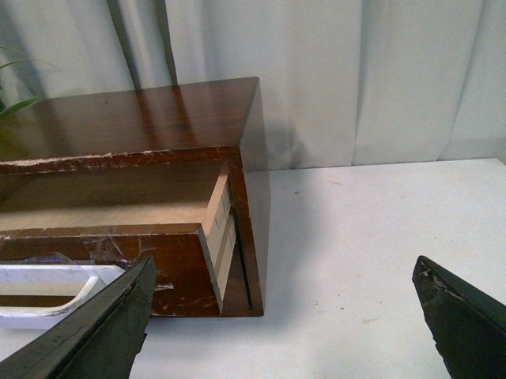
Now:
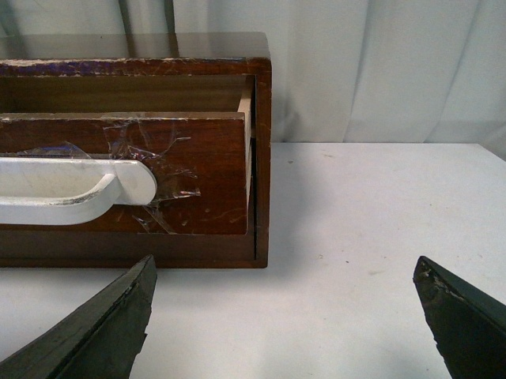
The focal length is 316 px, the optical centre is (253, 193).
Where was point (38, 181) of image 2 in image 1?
[38, 282]
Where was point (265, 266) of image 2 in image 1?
[261, 315]
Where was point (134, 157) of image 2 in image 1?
[112, 262]
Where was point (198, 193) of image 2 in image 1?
[172, 287]
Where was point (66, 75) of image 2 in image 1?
[64, 170]
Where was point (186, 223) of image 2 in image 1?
[167, 307]
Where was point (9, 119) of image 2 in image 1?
[10, 238]
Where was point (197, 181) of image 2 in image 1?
[168, 278]
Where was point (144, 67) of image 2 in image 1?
[127, 160]
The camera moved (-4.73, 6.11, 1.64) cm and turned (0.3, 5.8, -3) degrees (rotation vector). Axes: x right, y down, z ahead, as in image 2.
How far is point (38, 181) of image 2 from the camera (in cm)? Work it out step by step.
In image 1: (38, 282)
Lens distortion: small
With the camera's turn undone = (38, 282) rotated by (-0.3, -5.8, 3) degrees = (-18, 278)
Parallax in y = 278 - 181 = 97 px
Pixels from centre = 278 - 193 = 85 px
Depth = (focal length * move down - pixels from centre * move ahead) / parallax = (316 * 6.11 - 85 * 1.64) / 97 = (1930.76 - 139.4) / 97 = 1791.36 / 97 = 18.5 cm
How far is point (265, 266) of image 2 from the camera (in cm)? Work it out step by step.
In image 1: (261, 315)
Lens distortion: small
With the camera's turn undone = (261, 315) rotated by (-0.3, -5.8, 3) degrees = (222, 317)
Parallax in y = 317 - 266 = 51 px
Pixels from centre = 317 - 193 = 124 px
Depth = (focal length * move down - pixels from centre * move ahead) / parallax = (316 * 6.11 - 124 * 1.64) / 51 = (1930.76 - 203.36) / 51 = 1727.4 / 51 = 33.9 cm
